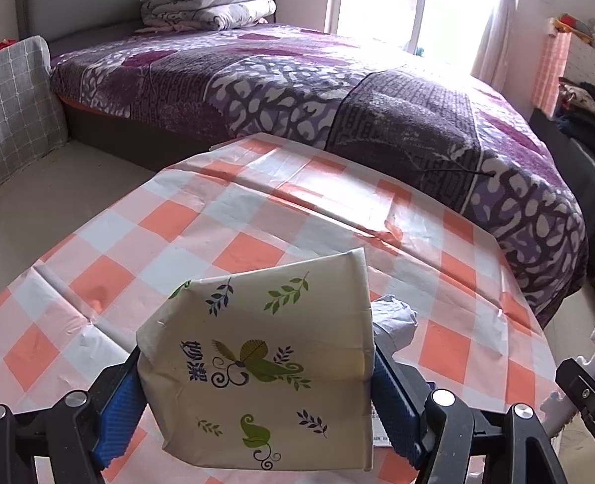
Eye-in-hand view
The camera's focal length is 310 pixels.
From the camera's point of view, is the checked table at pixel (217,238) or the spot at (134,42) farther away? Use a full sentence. Between the spot at (134,42) and the checked table at pixel (217,238), the greater distance from the camera belongs to the spot at (134,42).
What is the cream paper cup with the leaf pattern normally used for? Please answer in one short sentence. It is normally used for holding drinks.
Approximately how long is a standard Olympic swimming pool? 50 metres
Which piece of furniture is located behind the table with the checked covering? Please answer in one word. Bed
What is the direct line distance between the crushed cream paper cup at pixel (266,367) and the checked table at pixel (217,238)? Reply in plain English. Straight-line distance, the crushed cream paper cup at pixel (266,367) to the checked table at pixel (217,238): 250 millimetres.
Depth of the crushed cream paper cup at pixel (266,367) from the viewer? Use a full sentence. The crushed cream paper cup at pixel (266,367) sits 94 millimetres from the camera.
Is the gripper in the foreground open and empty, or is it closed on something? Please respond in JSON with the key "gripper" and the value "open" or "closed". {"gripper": "closed"}
